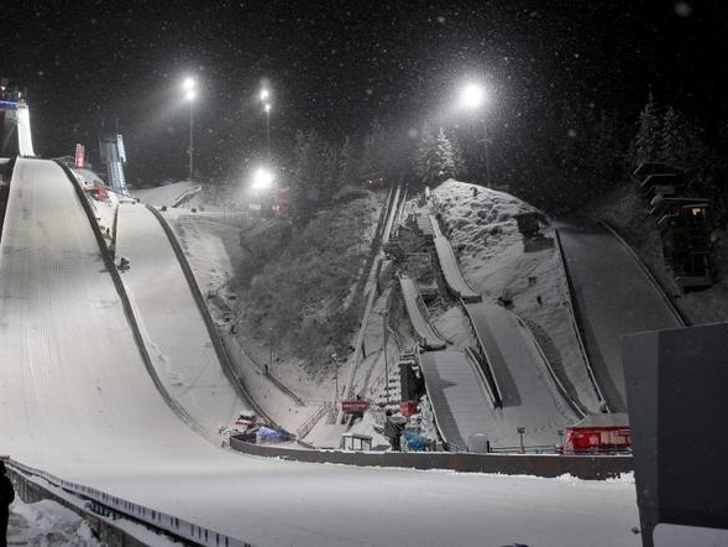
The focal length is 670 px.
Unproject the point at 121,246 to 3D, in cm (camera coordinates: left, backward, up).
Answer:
(1903, -5256, 209)

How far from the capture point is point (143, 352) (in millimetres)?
37015

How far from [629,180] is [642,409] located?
5448 cm

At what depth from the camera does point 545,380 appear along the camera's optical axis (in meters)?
29.1

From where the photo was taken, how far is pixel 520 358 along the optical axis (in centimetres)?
3063

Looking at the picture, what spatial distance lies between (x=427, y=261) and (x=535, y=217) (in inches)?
314

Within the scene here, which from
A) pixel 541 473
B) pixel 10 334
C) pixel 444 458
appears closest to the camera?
pixel 541 473

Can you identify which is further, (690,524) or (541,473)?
(541,473)

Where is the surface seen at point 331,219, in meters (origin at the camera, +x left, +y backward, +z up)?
(2.43, -50.52, 4.05)

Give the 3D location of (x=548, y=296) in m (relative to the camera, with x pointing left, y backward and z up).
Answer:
(-9.84, -35.91, -1.22)

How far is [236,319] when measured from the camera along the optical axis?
4388 centimetres

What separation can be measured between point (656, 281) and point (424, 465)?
85.4 ft

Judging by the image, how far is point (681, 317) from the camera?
112 feet

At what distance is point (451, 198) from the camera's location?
49.0 meters

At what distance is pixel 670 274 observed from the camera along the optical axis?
38.5m

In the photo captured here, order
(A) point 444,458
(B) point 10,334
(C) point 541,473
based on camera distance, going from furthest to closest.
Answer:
(B) point 10,334
(A) point 444,458
(C) point 541,473

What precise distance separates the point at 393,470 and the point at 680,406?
14251mm

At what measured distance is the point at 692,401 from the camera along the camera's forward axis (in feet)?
10.4

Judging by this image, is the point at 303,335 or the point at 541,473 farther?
the point at 303,335

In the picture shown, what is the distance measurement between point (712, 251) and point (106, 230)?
43.4m

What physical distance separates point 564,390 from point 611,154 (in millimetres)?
34153

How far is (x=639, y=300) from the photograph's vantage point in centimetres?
3585

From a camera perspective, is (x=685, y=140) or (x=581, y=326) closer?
(x=581, y=326)
